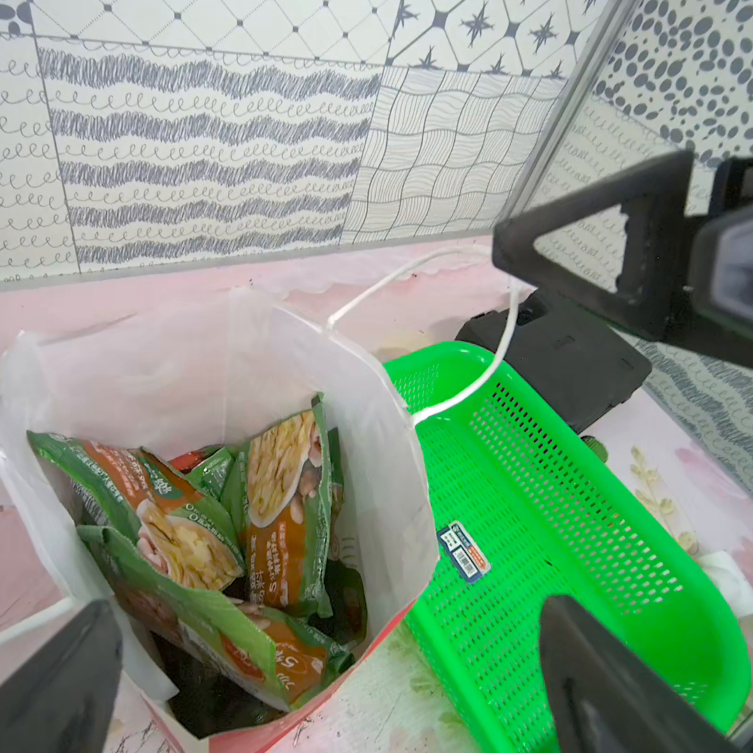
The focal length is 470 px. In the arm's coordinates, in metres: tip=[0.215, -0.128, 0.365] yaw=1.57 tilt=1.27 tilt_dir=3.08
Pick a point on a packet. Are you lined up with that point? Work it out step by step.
Packet: pixel (266, 649)
Going straight down, the gripper lands at: (279, 725)
Gap right in the image ~ -0.007 m
Gap up in the image ~ 0.018 m
Image right, in the arm's axes = (cos(yaw), sin(yaw)) = (cos(1.57), sin(1.57)) = (0.001, 1.000)
Image up, in the arm's axes = (-sin(yaw), cos(yaw)) = (-1.000, 0.001)
Move = gap right * image right + gap up * image up = -0.007 * (0.001, 1.000) + 0.018 * (-1.000, 0.001) = (-0.018, -0.007) m
Goal = tip + move = (0.215, -0.128) + (-0.018, -0.007) = (0.197, -0.135) m
Length of the move = sqrt((-0.018)**2 + (-0.007)**2) = 0.019 m
Lined up (within 0.02 m)? 0.019 < 0.02, so yes
